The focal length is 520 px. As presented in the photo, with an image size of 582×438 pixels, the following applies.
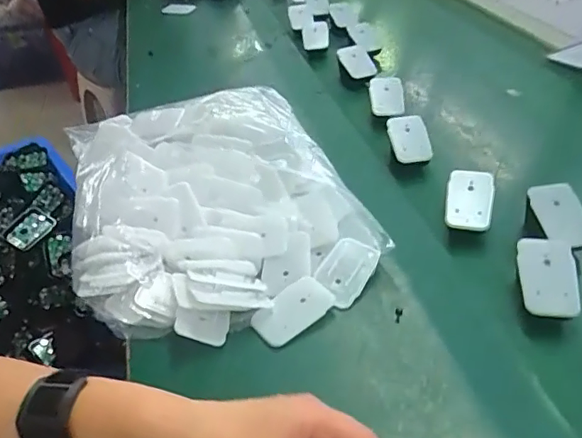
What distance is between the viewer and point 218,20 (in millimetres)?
992

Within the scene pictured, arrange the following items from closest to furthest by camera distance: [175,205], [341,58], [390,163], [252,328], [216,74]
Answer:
[252,328] → [175,205] → [390,163] → [341,58] → [216,74]

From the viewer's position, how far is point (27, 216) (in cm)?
75.1

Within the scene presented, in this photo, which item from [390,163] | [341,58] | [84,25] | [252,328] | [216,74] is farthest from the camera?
[84,25]

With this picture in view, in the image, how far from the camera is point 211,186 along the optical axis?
20.82 inches

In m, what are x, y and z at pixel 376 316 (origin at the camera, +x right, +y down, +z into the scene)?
(0.073, 0.083, 0.445)

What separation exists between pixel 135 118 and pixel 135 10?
2.176 feet

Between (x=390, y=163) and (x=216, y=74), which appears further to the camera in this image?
(x=216, y=74)

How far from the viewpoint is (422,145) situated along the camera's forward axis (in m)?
0.592

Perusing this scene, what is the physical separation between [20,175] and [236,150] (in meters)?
0.463

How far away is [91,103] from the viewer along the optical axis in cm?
154.4

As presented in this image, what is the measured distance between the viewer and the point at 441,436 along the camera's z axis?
35.6cm

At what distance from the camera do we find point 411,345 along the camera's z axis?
0.421 metres

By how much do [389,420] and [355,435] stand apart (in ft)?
0.268

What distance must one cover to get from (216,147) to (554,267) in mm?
338

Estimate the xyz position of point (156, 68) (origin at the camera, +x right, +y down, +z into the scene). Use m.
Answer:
(-0.308, -0.344, 1.202)

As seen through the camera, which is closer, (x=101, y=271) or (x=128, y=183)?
(x=101, y=271)

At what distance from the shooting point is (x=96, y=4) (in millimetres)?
1248

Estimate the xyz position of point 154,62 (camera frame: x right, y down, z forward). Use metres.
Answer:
(-0.313, -0.357, 1.201)

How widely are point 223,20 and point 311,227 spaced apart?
24.52 inches

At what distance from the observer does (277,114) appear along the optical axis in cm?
60.9

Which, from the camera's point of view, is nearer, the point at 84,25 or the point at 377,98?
the point at 377,98

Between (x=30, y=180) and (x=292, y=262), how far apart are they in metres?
0.543
